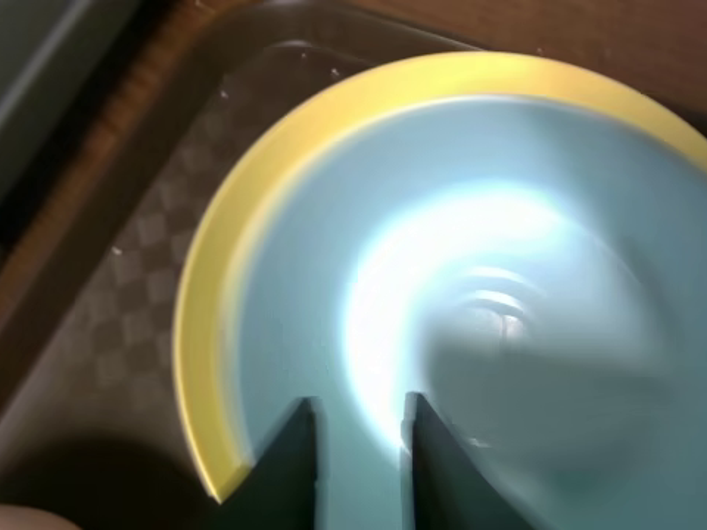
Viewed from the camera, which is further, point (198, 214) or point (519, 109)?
point (198, 214)

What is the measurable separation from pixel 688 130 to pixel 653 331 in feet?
0.21

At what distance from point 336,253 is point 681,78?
0.15m

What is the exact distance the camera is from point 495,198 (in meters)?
0.17

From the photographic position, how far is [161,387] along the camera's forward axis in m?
0.17

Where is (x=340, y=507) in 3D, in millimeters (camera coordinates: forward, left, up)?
(151, 4, -77)

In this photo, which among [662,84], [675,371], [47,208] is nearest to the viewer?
[675,371]

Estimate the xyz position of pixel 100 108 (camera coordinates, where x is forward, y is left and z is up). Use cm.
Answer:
(21.8, 11.6, 7.2)

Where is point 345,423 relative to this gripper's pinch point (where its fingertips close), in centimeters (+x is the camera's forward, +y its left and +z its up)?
(6.5, 0.2, -1.9)

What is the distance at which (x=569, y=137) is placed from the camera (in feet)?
0.53

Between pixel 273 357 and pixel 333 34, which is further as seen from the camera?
pixel 333 34

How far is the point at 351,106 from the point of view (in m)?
0.17

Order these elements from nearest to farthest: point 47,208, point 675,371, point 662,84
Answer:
point 675,371 → point 662,84 → point 47,208

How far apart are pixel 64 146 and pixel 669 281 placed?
0.25m

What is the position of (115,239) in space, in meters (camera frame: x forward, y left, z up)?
(0.195, 0.098, 0.011)

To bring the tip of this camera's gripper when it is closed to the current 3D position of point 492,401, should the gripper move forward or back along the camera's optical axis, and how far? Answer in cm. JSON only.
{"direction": "forward", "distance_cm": 6.2}

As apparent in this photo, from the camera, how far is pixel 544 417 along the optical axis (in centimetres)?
15.3

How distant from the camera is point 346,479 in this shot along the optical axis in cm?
15.5

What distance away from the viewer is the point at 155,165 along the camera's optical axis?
0.663 feet

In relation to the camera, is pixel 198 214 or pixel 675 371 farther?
pixel 198 214

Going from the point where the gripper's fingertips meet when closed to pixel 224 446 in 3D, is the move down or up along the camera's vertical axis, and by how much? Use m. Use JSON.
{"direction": "down", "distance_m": 0.023}

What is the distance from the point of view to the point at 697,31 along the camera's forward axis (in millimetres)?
187

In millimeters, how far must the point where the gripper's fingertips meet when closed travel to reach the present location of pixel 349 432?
67

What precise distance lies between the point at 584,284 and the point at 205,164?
6.04 inches

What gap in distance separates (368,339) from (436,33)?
0.430 feet

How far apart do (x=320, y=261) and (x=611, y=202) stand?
0.10 m

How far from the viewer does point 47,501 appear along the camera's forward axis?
169mm
